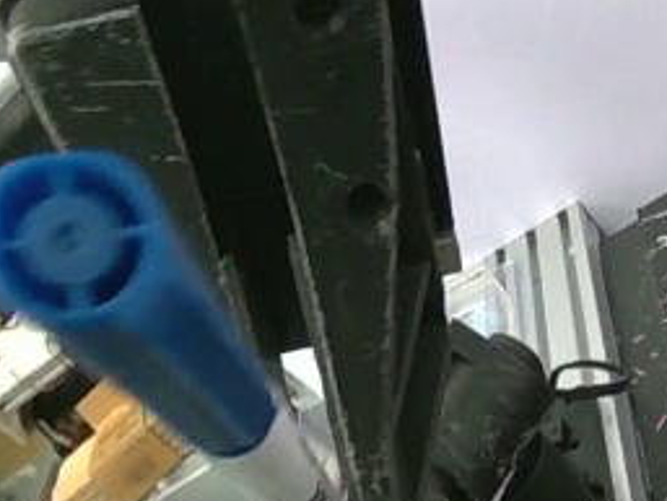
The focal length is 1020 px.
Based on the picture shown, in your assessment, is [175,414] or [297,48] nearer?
[175,414]

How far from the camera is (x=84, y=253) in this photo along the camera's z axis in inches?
2.72

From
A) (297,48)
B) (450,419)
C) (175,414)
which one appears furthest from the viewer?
(450,419)

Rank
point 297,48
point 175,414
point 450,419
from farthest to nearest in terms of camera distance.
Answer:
point 450,419
point 297,48
point 175,414

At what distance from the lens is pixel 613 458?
56.9 cm

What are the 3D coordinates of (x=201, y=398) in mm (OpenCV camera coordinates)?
(-11, 13, 86)

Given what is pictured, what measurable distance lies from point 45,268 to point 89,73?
101 mm

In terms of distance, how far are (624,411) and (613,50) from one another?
0.267 metres

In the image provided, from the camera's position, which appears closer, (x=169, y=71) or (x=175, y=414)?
(x=175, y=414)

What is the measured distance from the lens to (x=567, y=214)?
79.9cm

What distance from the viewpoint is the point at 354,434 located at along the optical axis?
17.5 centimetres

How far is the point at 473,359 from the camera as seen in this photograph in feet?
1.601

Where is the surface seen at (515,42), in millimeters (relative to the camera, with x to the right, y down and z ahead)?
(128, -143, 734)

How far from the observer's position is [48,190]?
0.070 metres

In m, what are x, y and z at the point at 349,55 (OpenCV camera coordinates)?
(0.003, -0.030, 0.165)

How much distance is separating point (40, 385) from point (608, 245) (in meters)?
0.943

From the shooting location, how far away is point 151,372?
79 mm

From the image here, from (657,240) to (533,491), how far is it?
0.257 metres

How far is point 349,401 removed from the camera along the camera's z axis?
17.5 centimetres

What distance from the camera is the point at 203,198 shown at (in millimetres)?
176

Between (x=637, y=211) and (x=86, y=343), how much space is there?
708 mm

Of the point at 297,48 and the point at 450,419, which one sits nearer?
the point at 297,48
